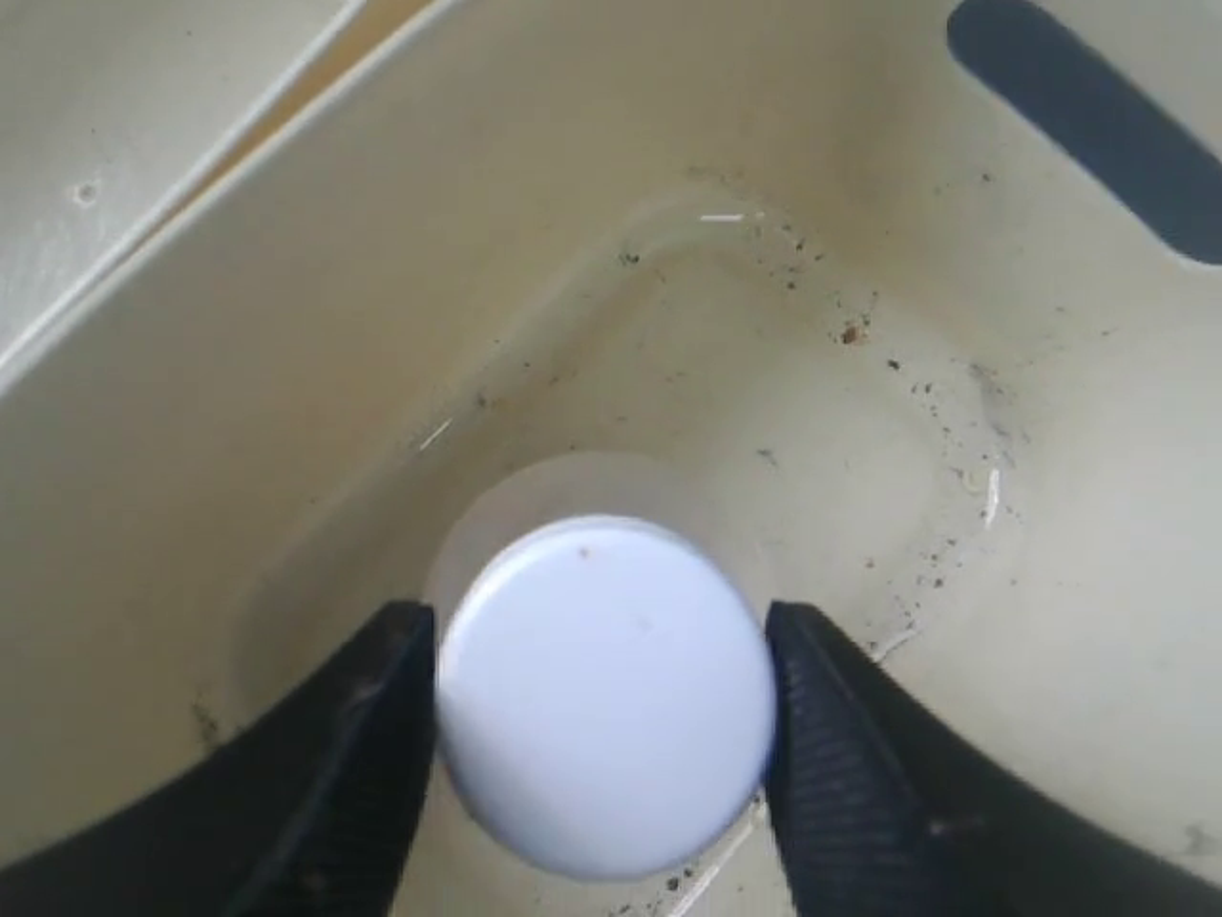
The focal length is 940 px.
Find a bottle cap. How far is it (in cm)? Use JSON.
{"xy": [608, 690], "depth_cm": 10.2}
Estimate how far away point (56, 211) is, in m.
0.264
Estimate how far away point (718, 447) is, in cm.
27.1
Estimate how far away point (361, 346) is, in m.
0.196
